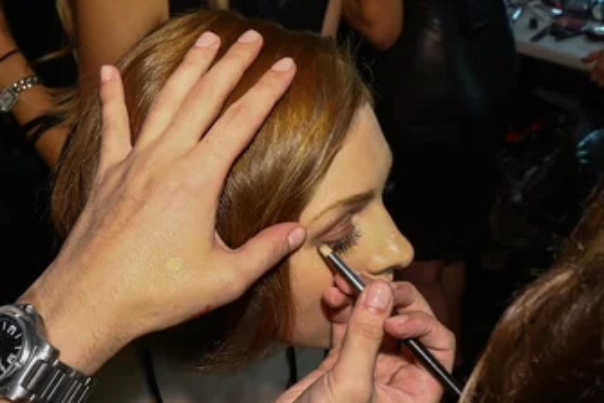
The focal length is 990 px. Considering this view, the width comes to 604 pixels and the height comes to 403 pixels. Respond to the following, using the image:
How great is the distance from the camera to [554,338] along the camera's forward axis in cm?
63

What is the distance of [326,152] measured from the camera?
1044mm

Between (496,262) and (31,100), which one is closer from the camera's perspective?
(31,100)

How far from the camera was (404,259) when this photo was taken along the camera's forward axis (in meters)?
1.12

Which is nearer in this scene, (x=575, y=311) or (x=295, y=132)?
(x=575, y=311)

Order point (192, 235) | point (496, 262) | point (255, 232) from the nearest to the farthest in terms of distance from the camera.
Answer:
point (192, 235)
point (255, 232)
point (496, 262)

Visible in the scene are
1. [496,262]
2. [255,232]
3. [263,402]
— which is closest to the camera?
[255,232]

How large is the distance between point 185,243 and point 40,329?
0.47 feet

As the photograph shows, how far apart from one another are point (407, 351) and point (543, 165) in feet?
6.06

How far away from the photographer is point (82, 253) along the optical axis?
810 mm

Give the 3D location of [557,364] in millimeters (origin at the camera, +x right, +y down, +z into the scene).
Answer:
(155, 99, 620)

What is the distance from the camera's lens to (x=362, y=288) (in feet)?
3.19

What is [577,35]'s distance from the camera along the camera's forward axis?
111 inches

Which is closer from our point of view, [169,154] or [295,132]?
[169,154]

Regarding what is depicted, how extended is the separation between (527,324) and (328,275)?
431 mm

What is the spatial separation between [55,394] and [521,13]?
95.5 inches

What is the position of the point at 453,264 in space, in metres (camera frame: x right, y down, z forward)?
(0.34, 0.14, 2.25)

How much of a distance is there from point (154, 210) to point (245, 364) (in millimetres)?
392

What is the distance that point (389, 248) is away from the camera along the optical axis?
43.6 inches

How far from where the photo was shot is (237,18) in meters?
1.12

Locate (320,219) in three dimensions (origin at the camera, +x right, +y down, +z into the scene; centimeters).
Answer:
(2, 2, 106)

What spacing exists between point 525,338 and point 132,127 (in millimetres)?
501

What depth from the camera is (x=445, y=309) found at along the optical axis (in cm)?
229
